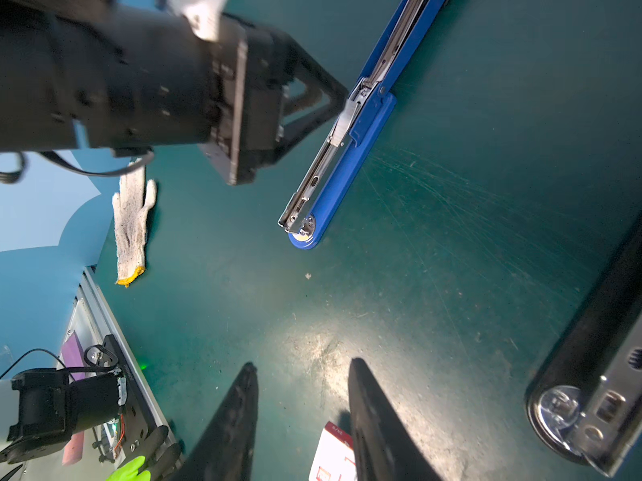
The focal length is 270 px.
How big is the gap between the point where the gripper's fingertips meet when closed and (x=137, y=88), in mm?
119

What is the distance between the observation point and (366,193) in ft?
0.780

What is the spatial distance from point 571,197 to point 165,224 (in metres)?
0.463

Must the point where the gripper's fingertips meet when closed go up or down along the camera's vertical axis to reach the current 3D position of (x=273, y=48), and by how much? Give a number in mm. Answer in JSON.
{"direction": "up", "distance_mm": 120}

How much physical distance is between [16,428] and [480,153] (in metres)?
0.522

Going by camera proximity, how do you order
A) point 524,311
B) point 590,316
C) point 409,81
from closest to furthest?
point 590,316 → point 524,311 → point 409,81

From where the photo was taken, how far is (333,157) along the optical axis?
0.225 m

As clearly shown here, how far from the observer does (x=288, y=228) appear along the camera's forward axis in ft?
0.774

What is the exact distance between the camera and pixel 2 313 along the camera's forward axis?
494mm

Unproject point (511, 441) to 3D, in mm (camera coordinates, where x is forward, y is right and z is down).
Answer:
(176, 110, 109)

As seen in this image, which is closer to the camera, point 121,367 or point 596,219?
point 596,219

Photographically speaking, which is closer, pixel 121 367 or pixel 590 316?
pixel 590 316

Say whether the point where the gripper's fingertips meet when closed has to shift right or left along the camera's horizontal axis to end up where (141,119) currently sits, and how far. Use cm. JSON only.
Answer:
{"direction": "left", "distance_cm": 6.7}

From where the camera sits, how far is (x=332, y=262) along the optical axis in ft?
0.818

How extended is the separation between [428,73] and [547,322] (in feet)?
0.600

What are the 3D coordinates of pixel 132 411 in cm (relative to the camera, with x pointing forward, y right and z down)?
(38.0, -27.1, 22.8)

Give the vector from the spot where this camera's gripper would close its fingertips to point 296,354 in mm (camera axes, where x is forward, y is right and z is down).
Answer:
(161, -14, 55)

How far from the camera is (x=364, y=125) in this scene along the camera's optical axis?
221mm

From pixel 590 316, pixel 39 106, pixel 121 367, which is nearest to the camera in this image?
pixel 39 106

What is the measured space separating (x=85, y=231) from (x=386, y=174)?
65.1 centimetres

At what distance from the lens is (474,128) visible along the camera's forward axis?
199 millimetres

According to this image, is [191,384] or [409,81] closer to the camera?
[409,81]

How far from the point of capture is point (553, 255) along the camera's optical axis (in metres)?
0.173

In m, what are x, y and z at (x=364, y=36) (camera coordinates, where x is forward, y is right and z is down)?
(0.255, 0.041, -0.187)

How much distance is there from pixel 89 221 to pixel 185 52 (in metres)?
0.628

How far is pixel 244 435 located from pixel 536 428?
0.168 metres

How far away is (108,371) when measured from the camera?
40.0cm
